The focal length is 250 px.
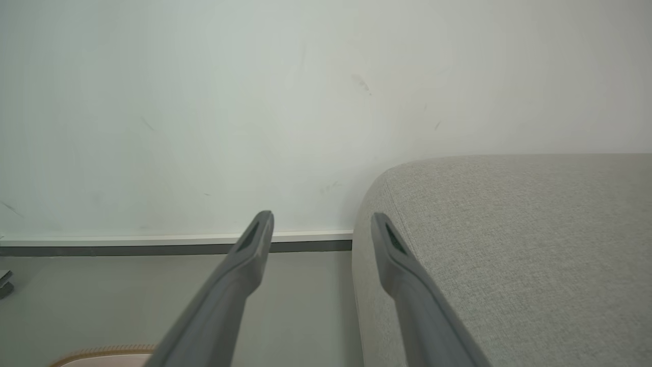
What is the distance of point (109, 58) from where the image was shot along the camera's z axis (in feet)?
1.355

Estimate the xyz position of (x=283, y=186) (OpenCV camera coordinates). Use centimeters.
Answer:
(-9.8, -3.8, 57.6)

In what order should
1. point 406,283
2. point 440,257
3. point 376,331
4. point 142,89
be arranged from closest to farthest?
point 406,283
point 440,257
point 376,331
point 142,89

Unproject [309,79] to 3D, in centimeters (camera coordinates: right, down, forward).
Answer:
(-3.0, -22.4, 44.7)

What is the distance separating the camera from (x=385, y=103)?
18.65 inches

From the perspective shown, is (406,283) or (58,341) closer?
(406,283)

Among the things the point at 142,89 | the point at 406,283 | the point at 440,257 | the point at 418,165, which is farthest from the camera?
the point at 142,89

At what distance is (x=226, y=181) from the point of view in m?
0.564

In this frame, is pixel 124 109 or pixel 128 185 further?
pixel 128 185

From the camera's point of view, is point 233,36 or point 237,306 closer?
point 237,306

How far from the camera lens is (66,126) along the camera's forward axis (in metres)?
0.478

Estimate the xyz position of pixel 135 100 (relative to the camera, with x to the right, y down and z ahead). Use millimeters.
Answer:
(-363, -196, 456)

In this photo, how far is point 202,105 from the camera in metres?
0.467

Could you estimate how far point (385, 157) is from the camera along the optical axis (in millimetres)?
539

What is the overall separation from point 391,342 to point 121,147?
620 millimetres

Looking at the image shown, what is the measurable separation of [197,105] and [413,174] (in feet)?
1.355

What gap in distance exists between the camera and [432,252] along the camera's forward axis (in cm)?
24.7

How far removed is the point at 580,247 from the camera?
0.672ft

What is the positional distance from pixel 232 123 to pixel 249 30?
165 mm

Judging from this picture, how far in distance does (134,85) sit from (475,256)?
60.0 centimetres

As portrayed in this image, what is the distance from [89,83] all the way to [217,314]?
0.607 m

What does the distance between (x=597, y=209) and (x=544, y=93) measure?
1.144 ft

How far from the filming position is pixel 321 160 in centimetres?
53.9
